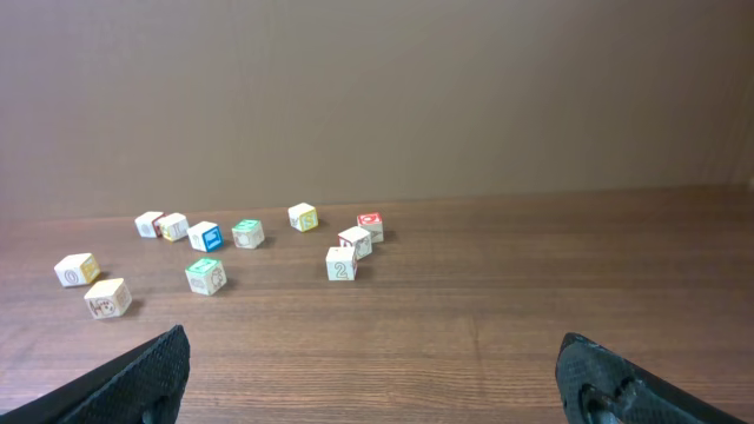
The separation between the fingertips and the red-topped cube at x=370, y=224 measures 40.4 cm.
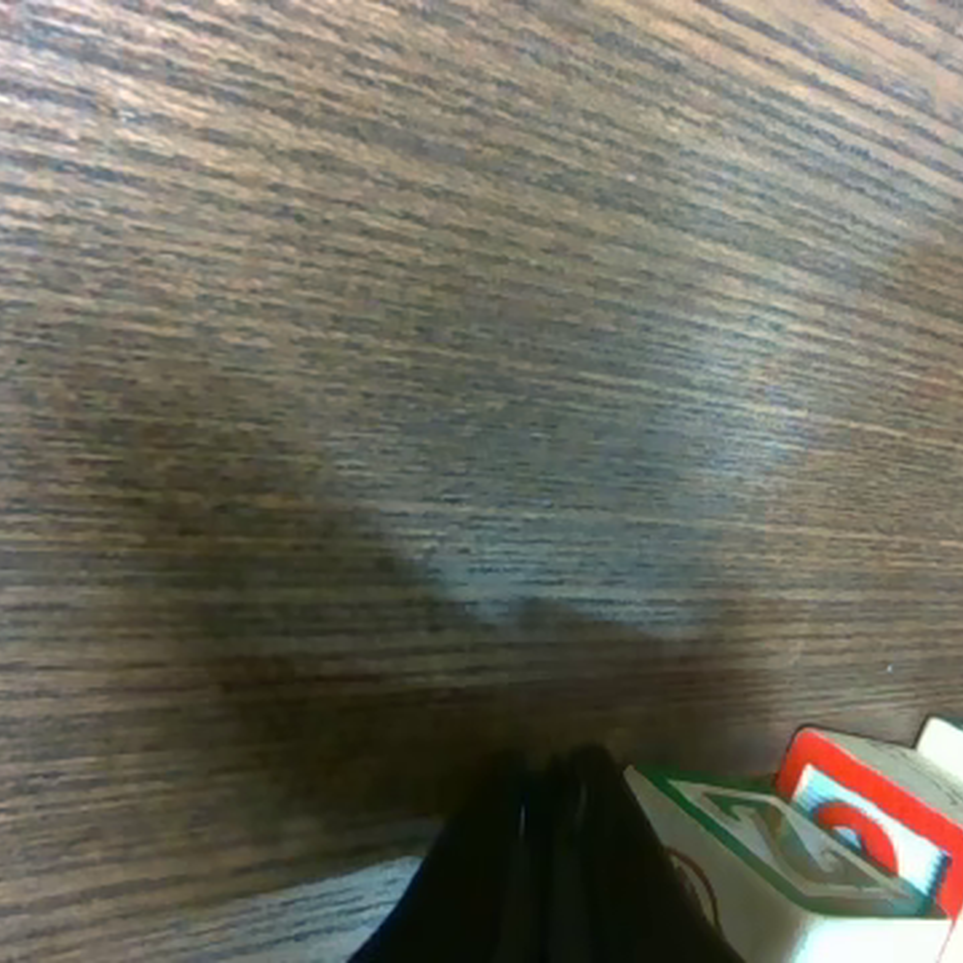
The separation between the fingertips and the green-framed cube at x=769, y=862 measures 2.5 cm.
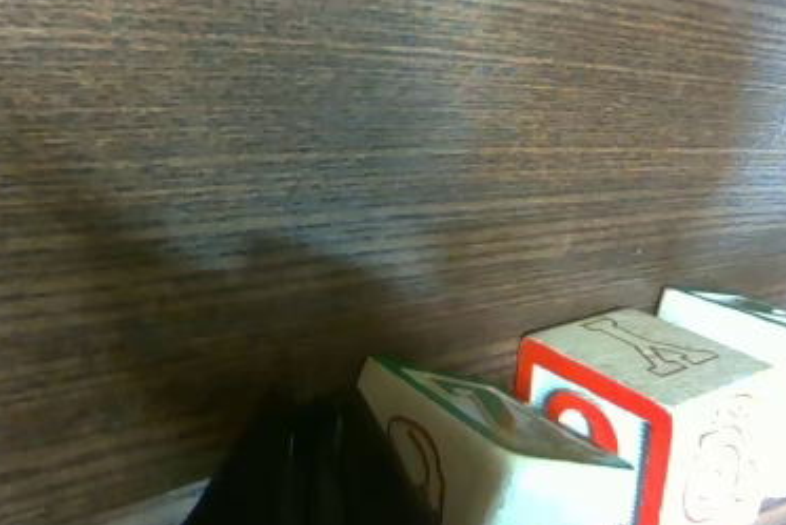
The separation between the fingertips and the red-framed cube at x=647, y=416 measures 5.0 cm.
